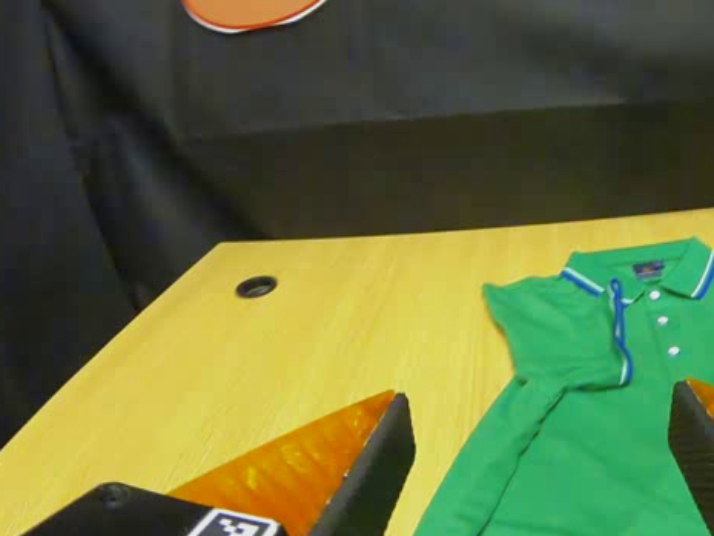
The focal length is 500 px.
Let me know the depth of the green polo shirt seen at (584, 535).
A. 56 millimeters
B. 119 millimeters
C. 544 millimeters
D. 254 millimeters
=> D. 254 millimeters
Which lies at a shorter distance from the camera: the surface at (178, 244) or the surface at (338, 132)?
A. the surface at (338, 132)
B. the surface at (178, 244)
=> A. the surface at (338, 132)
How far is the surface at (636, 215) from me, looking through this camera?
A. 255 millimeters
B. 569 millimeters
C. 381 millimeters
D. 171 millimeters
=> B. 569 millimeters
